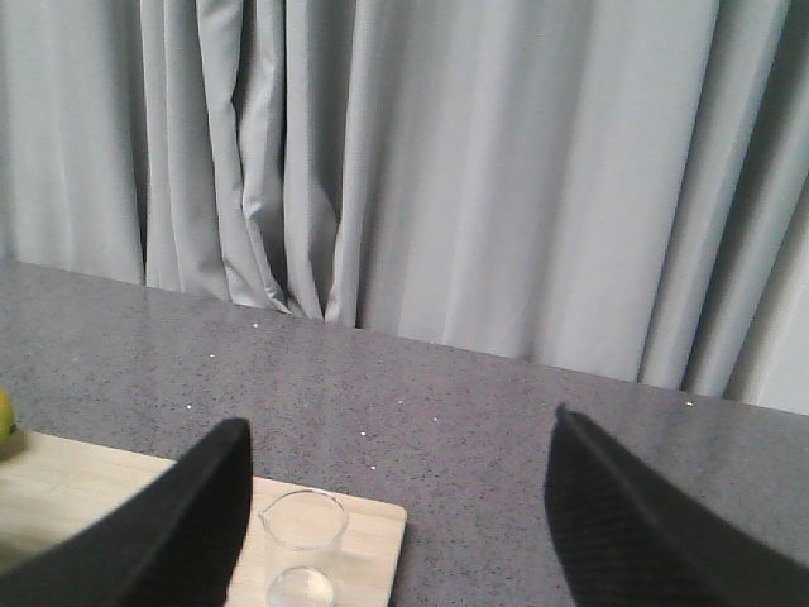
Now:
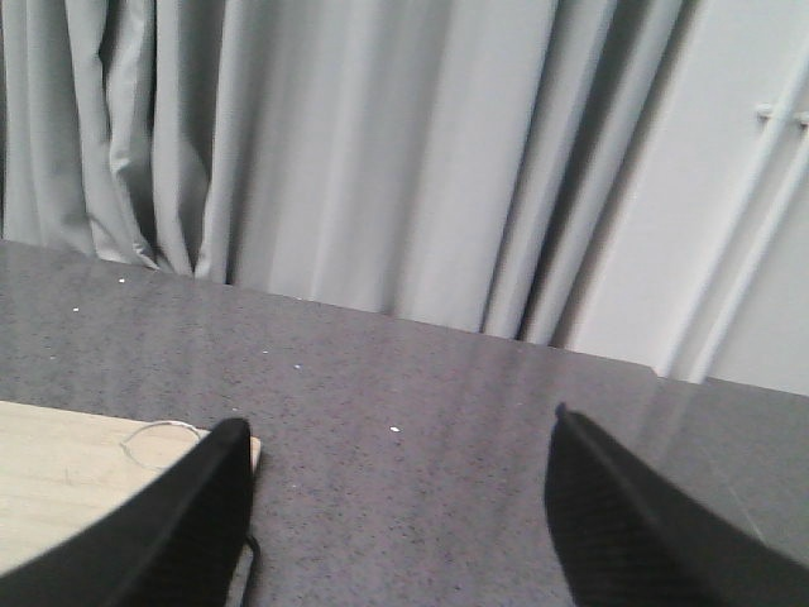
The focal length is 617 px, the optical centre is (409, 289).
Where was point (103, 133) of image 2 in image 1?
[236, 179]
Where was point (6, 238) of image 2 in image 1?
[148, 285]
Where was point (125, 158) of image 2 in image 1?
[258, 203]
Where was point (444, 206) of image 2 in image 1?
[592, 238]
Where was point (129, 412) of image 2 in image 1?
[265, 469]
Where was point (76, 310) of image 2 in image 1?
[212, 356]
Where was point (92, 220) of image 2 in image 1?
[227, 265]
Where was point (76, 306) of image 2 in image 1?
[212, 352]
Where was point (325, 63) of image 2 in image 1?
[459, 91]
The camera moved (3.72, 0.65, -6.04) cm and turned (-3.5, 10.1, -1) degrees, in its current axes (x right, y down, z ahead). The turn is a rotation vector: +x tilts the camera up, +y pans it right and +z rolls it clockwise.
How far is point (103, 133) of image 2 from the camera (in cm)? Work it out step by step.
Same point in image 1: (236, 179)
Lens distortion: small
Without the rotation = (236, 179) rotated by (3.5, -10.1, 1) degrees = (110, 126)
Disparity in x = 110 - 103 = 7 px, too small to triangulate
Depth by eye ≈ 71.8 cm
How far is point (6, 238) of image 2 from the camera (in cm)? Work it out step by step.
Same point in image 1: (148, 285)
Lens distortion: small
Without the rotation = (148, 285) rotated by (3.5, -10.1, 1) degrees = (7, 239)
Disparity in x = 7 - 6 = 1 px, too small to triangulate
Depth by eye ≈ 79.8 cm
